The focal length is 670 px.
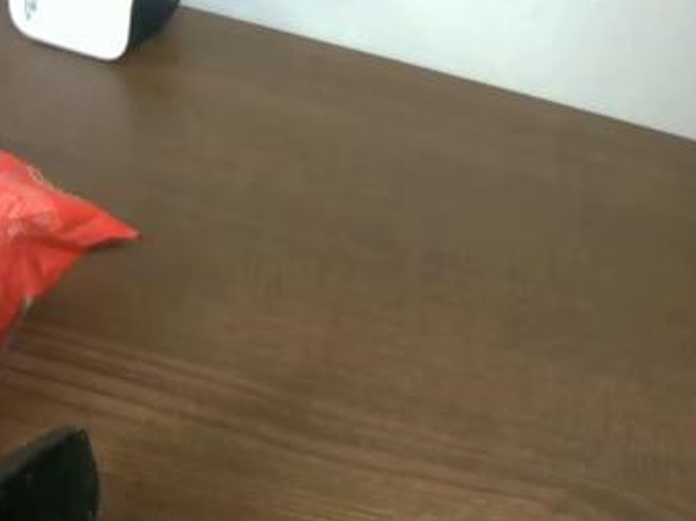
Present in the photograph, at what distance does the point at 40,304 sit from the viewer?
0.317m

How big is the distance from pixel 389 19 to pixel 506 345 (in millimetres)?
354

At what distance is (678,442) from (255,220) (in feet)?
0.832

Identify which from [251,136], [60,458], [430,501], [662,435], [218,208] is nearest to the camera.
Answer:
[60,458]

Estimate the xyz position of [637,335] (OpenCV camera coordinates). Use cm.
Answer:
(16.8, 4.4, 37.3)

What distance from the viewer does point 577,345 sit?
0.357m

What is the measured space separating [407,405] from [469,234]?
14.6 centimetres

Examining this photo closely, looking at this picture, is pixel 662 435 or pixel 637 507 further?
pixel 662 435

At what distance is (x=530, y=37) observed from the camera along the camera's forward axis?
569mm

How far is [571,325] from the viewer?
1.212ft

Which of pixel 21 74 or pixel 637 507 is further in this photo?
pixel 21 74

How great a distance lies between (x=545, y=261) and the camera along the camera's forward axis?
41.1 cm

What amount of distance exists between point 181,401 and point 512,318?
17.8 cm

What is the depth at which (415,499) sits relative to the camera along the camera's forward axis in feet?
0.894

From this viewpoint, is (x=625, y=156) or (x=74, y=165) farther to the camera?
(x=625, y=156)

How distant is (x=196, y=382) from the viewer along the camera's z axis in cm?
29.9

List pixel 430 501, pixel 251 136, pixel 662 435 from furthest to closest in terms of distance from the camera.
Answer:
pixel 251 136
pixel 662 435
pixel 430 501

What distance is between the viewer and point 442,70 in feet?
1.979

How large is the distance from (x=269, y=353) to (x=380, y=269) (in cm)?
8.9

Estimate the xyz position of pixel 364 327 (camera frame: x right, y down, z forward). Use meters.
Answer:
(0.009, 0.033, 0.340)

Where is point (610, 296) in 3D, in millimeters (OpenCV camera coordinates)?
(161, 22, 396)

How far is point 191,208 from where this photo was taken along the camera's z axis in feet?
1.276

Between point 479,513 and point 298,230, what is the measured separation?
0.617ft
